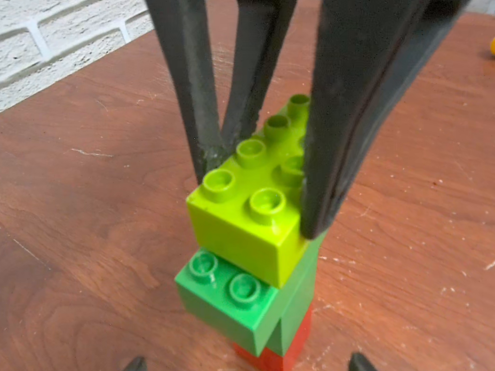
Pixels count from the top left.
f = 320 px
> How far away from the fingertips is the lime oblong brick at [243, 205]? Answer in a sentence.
The fingertips are 1.8 inches from the lime oblong brick at [243, 205].
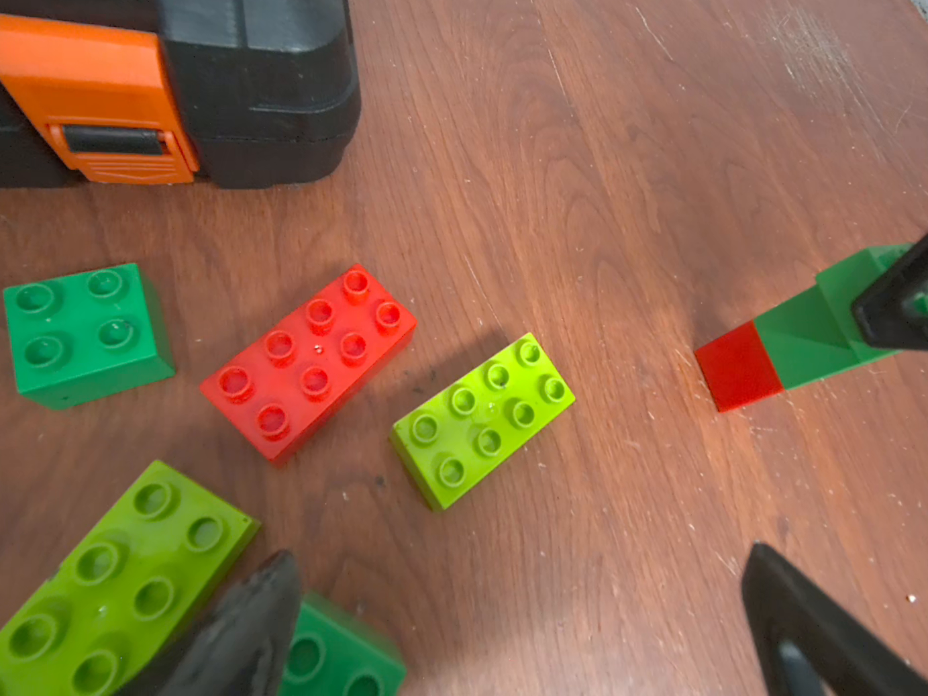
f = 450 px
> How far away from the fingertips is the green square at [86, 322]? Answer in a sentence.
The fingertips are 5.8 inches from the green square at [86, 322].
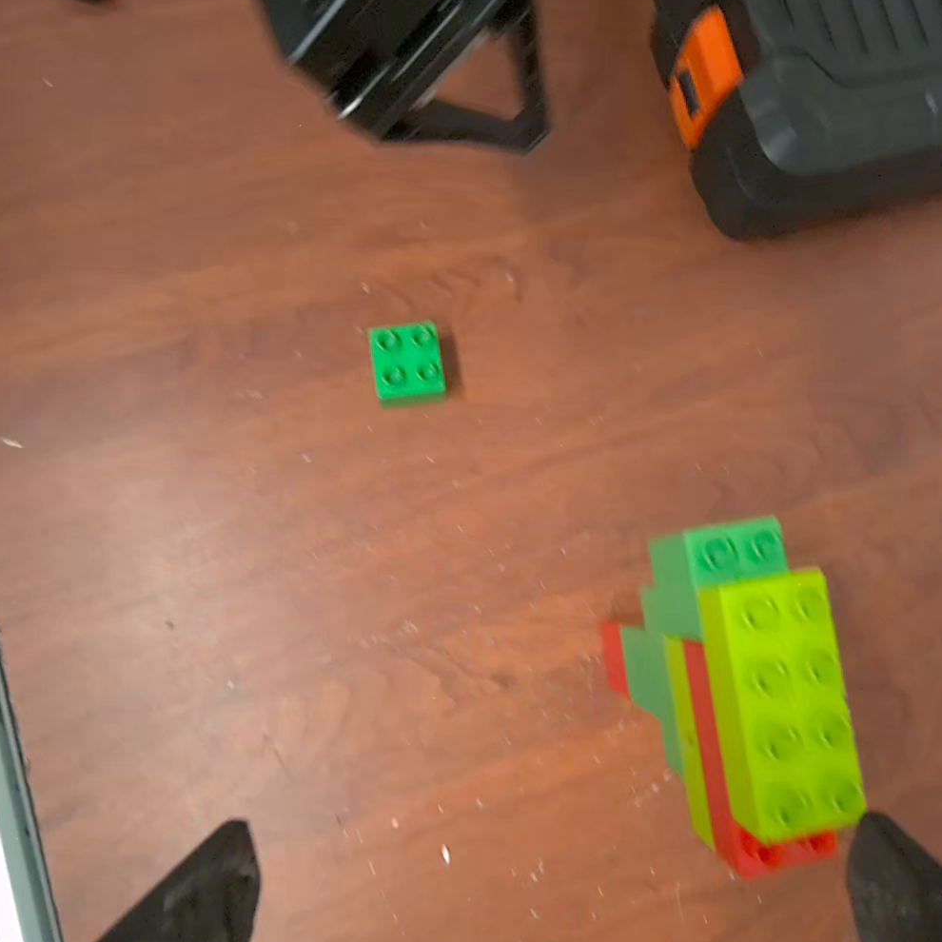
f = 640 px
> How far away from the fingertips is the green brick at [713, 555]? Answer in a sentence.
The fingertips are 4.6 inches from the green brick at [713, 555].
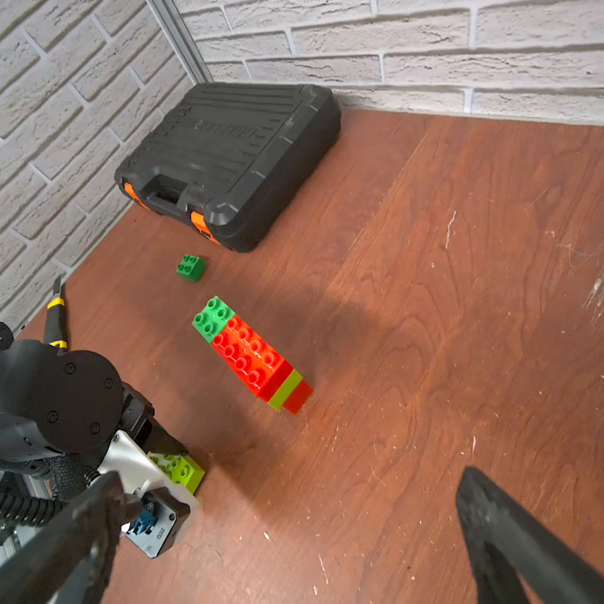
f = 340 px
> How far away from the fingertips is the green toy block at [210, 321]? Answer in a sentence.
The fingertips are 8.1 inches from the green toy block at [210, 321].
